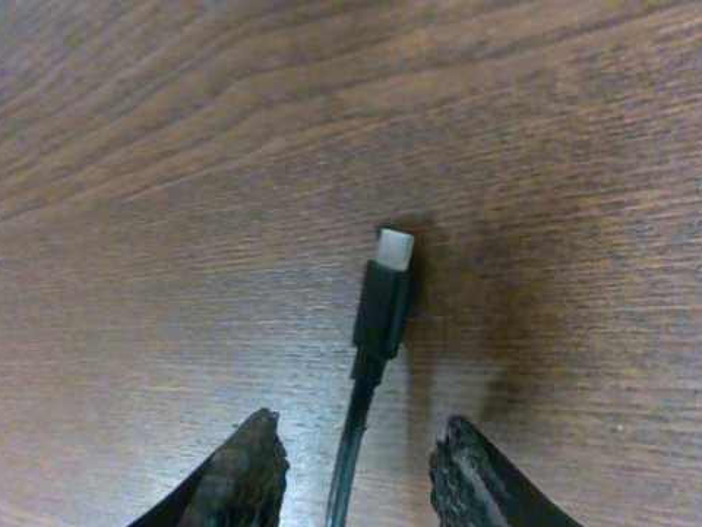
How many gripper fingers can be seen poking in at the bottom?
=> There are two gripper fingers.
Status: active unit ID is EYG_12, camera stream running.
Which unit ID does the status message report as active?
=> The active unit ID is EYG_12.
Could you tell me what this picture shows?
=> A black cable with a silver-tipped connector lies on a brown wooden surface, with two dark gripper fingers reaching in from the bottom edge.
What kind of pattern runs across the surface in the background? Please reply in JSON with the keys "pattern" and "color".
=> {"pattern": "wood grain", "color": "brown"}
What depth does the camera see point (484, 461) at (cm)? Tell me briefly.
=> Point (484, 461) is at a depth of 7.2 centimetres.
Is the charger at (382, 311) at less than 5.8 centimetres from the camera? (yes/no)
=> No.
